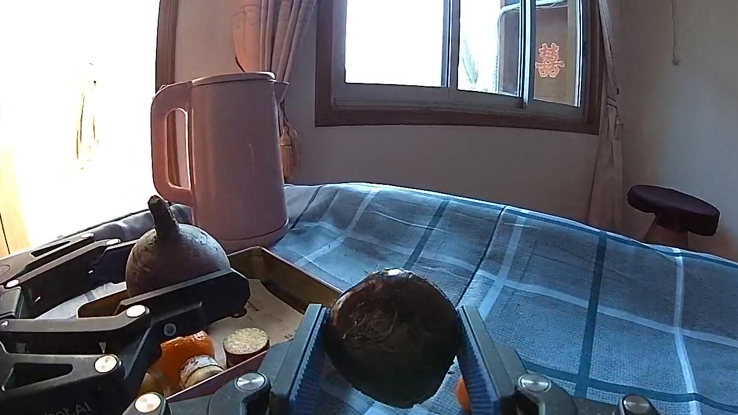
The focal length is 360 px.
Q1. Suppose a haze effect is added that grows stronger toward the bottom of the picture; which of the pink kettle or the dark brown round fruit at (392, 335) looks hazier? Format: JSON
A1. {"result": "the dark brown round fruit"}

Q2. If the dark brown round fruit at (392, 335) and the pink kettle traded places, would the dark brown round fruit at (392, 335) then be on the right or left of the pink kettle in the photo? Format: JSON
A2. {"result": "left"}

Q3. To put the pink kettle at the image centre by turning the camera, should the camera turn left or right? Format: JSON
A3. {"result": "left"}

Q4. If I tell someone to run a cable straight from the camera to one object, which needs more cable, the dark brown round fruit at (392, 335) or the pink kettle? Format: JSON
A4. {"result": "the pink kettle"}

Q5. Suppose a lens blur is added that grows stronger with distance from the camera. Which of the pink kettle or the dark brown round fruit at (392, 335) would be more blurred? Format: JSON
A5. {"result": "the pink kettle"}

